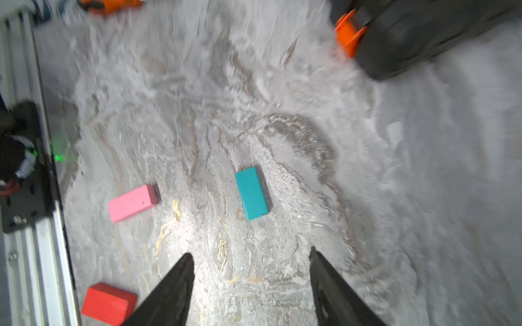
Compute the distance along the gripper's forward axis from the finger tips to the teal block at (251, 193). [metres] 0.130
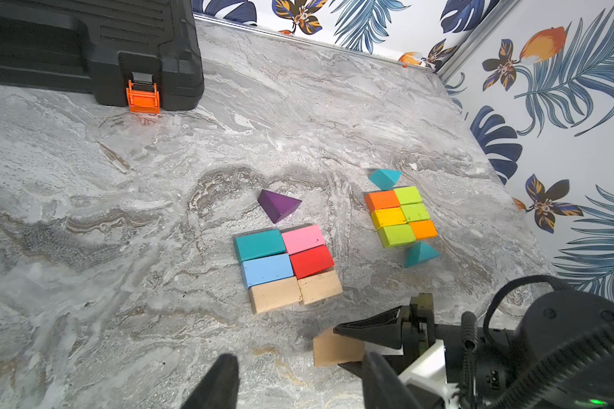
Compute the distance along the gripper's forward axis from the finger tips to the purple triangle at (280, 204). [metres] 0.285
